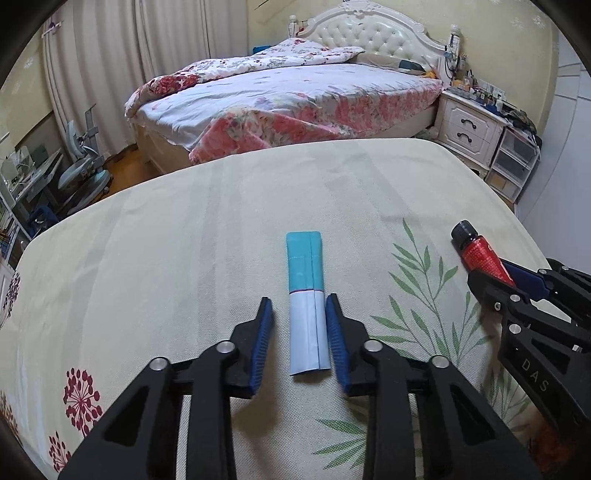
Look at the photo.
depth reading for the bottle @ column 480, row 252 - 0.12 meters
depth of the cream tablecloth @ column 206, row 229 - 0.17 meters
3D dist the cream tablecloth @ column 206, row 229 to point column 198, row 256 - 0.03 meters
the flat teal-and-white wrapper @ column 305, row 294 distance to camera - 0.12 meters
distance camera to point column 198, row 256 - 0.15 meters
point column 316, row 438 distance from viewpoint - 0.08 meters
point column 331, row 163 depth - 0.22 meters
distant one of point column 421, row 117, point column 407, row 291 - Point column 421, row 117
